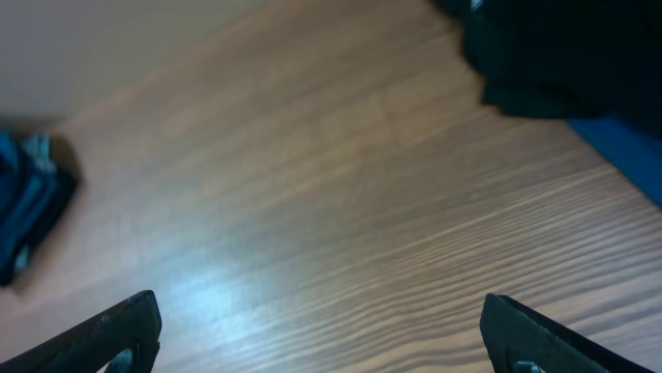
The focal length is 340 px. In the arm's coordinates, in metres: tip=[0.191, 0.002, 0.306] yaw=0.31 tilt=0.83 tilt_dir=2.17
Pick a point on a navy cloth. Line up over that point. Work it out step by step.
Navy cloth: at (628, 146)
Going straight down, the gripper lands at: (411, 310)
Error right in the image ≈ 0.243 m
Error up in the image ≈ 0.167 m
Image right, in the arm's axes = (cos(yaw), sin(yaw)) = (cos(0.31), sin(0.31)) = (0.952, 0.305)
Image up, in the arm's axes = (-sin(yaw), cos(yaw)) = (-0.305, 0.952)
Move = error right · image right + error up · image up = 0.243 · (0.952, 0.305) + 0.167 · (-0.305, 0.952) = (0.180, 0.233) m
New position = tip + move = (0.191, 0.002) + (0.180, 0.233) = (0.371, 0.235) m
Length of the move = √(0.180² + 0.233²) = 0.294 m
Lined up before the move (within 0.02 m)? 0.294 ≥ 0.02, so no
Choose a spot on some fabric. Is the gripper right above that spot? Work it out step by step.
Fabric: at (564, 53)
Going straight down, the gripper lands at: (411, 310)
Error right in the image ≈ 0.197 m
Error up in the image ≈ 0.276 m
Image right, in the arm's axes = (cos(yaw), sin(yaw)) = (cos(0.31), sin(0.31)) = (0.952, 0.305)
Image up, in the arm's axes = (-sin(yaw), cos(yaw)) = (-0.305, 0.952)
Move = error right · image right + error up · image up = 0.197 · (0.952, 0.305) + 0.276 · (-0.305, 0.952) = (0.103, 0.323) m
New position = tip + move = (0.191, 0.002) + (0.103, 0.323) = (0.294, 0.325) m
Length of the move = √(0.103² + 0.323²) = 0.339 m
Lined up (within 0.02 m)? 0.339 ≥ 0.02, so no
